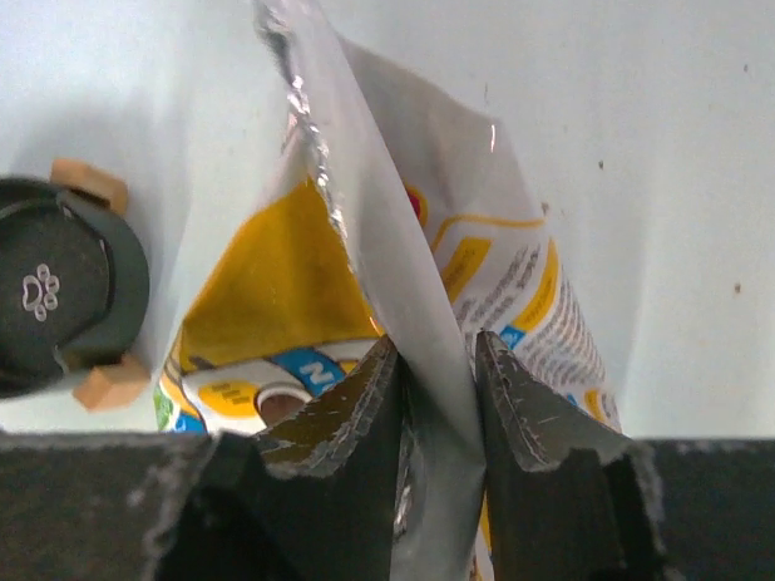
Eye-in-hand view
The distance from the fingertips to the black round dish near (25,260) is 32.0 cm.
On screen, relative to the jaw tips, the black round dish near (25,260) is higher.
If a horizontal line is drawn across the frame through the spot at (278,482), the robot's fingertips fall above it.
